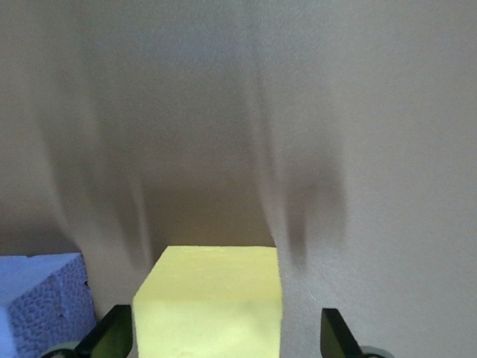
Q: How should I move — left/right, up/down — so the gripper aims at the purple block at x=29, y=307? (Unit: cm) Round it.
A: 9 centimetres left; 2 centimetres up
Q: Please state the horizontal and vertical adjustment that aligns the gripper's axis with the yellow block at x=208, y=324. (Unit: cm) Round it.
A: 0 centimetres left; 2 centimetres up
